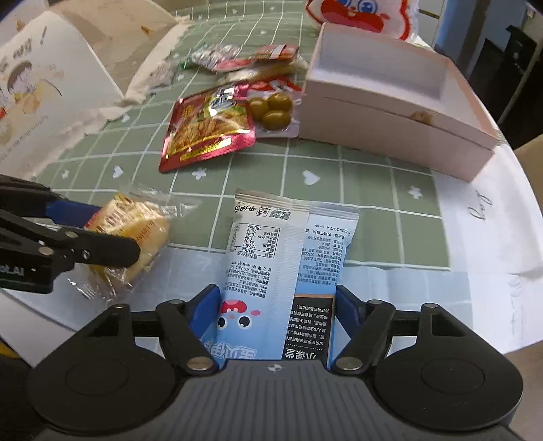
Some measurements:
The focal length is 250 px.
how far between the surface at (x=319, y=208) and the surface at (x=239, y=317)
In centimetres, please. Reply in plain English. Looks like 7.3 cm.
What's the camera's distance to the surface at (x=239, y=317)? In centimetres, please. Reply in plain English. Looks like 12.0 cm.
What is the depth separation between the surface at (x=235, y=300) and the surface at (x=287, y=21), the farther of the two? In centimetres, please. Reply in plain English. 30.7 cm.
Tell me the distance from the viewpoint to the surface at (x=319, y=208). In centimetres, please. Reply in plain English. Around 14.2 cm.
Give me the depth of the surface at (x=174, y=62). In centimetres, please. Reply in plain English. About 34.8 cm from the camera.
